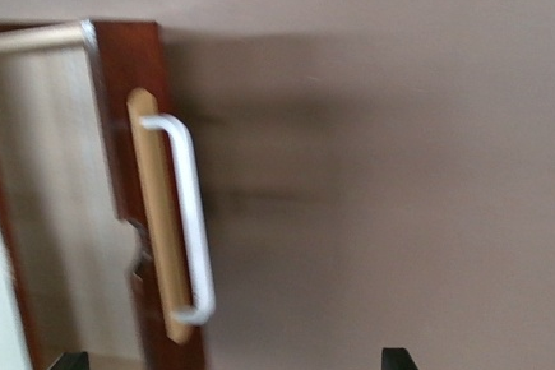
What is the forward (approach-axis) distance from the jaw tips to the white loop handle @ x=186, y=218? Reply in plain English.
Estimated 22.3 cm.
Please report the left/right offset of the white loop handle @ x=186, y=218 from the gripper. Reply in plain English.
I'd say 5.1 cm left.
